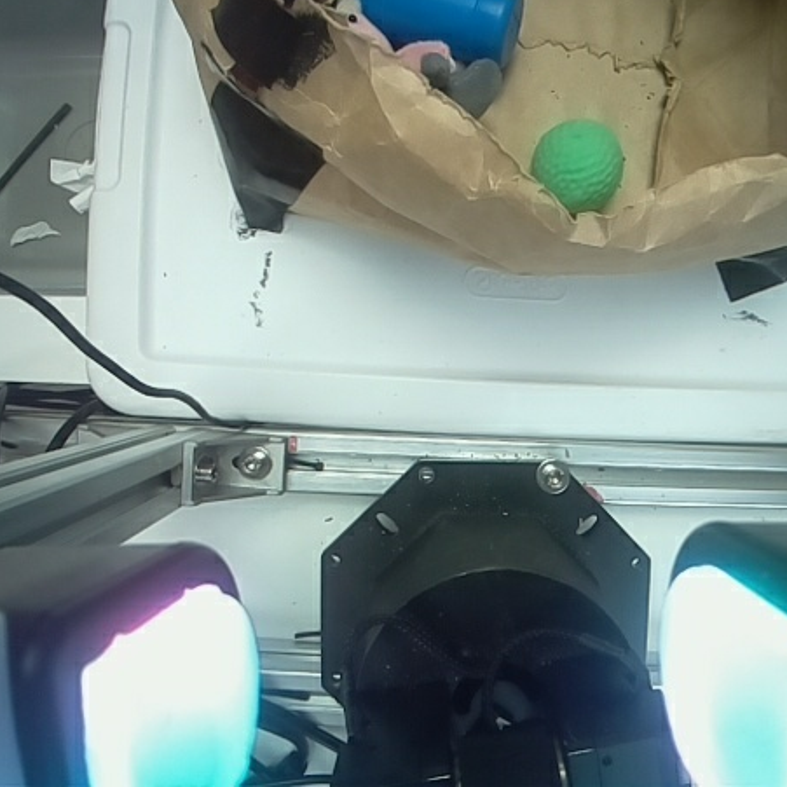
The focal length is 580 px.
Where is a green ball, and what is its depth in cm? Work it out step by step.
Location: (576, 159)
Opposite edges: (550, 130), (613, 193)
Apparent span = sqrt((613 - 550)^2 + (193 - 130)^2) = 89 px
True span ≈ 4.3 cm
Distance from the camera = focal length * true span / apparent span = 580 * 4.3 / 89 = 28.0 cm
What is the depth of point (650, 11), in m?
0.281
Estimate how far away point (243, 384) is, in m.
0.273
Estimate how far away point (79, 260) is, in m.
0.295
